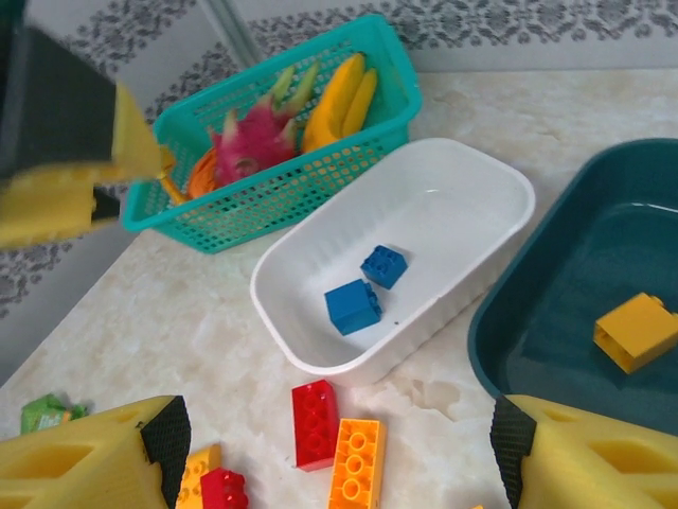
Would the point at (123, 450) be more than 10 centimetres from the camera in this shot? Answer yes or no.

no

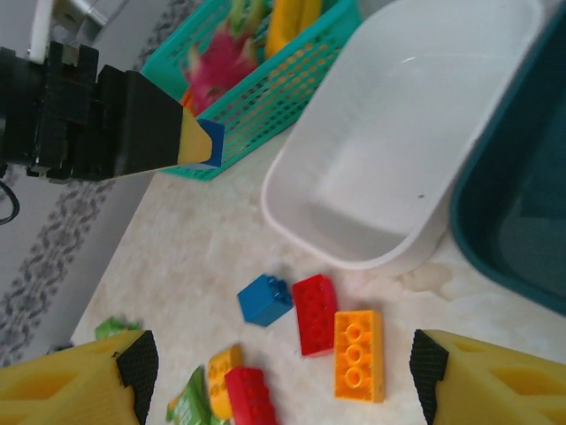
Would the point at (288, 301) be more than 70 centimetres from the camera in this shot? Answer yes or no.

no

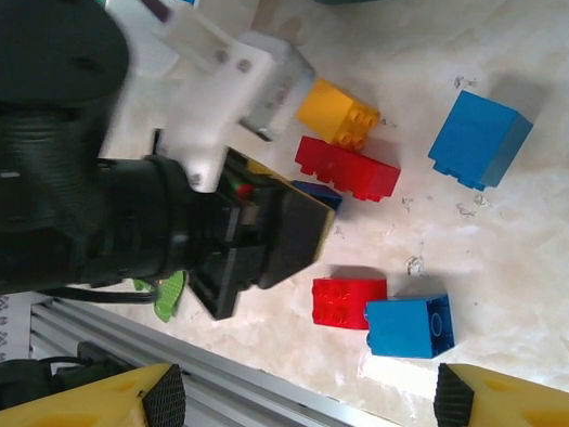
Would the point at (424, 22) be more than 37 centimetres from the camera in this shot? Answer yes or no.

no

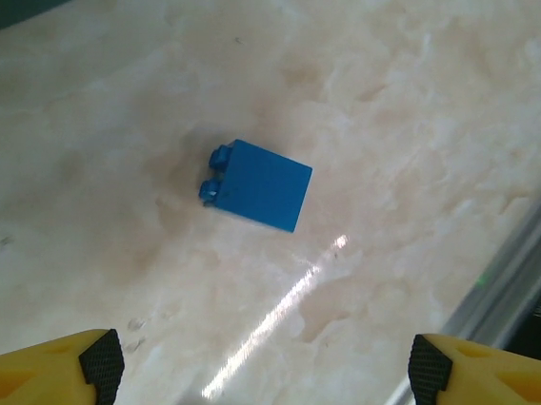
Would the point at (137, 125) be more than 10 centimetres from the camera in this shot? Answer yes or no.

yes

